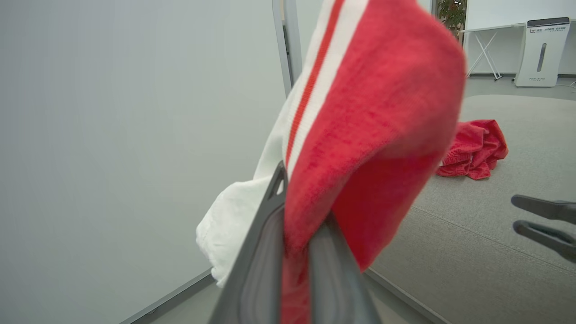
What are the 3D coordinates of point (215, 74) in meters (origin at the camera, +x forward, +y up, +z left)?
(0.563, 0.209, 0.186)

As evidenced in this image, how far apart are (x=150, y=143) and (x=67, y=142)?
0.147 meters

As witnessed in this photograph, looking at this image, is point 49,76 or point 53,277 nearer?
point 49,76

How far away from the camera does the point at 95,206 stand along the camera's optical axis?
467mm

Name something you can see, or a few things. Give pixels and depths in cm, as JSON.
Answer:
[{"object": "cloth", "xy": [369, 135], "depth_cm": 6.3}]

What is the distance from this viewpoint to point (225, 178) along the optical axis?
0.648 meters

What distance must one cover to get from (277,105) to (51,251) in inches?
25.44

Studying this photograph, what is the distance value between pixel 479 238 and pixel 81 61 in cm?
78.9

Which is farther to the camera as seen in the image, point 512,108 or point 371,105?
point 512,108

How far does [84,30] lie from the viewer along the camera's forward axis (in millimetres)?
390

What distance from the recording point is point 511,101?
0.853 m

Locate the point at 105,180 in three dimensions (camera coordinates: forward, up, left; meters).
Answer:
(0.469, -0.053, 0.400)

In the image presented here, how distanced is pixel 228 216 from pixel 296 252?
0.066m

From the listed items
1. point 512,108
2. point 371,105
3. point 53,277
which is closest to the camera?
point 371,105

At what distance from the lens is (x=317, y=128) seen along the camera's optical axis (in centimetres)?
7.1

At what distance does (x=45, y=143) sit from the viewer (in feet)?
1.292

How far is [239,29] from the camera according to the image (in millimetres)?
571

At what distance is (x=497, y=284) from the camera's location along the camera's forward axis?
0.336 metres
